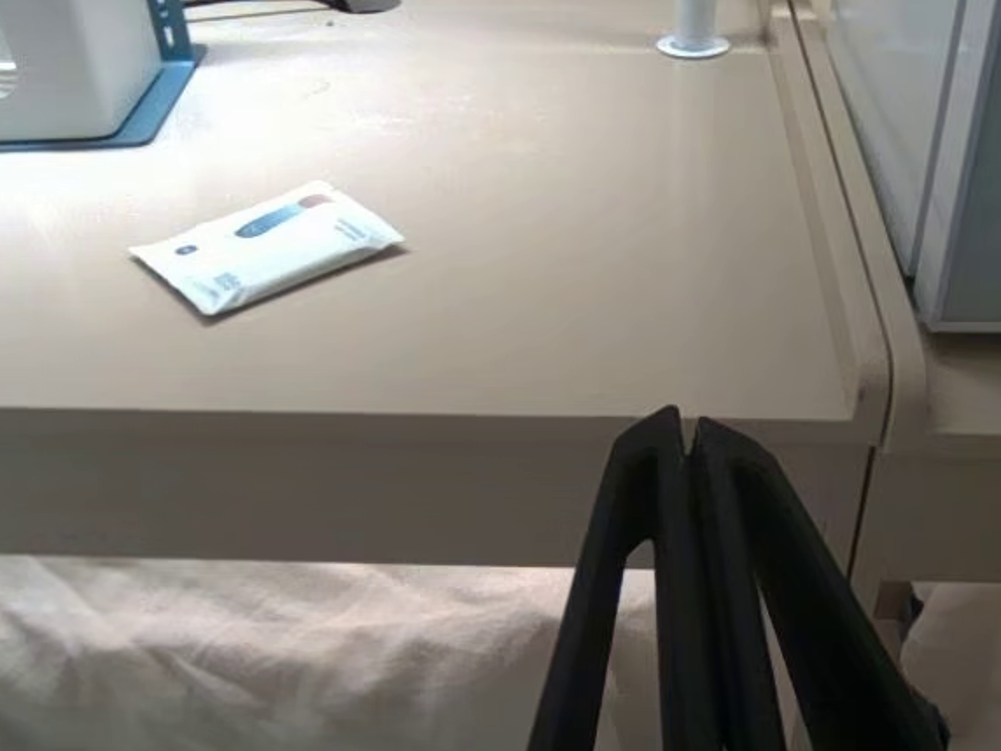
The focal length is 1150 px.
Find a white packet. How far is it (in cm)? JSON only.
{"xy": [249, 254], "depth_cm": 62.6}
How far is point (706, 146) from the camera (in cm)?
74.7
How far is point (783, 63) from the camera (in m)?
0.80
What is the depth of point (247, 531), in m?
0.57
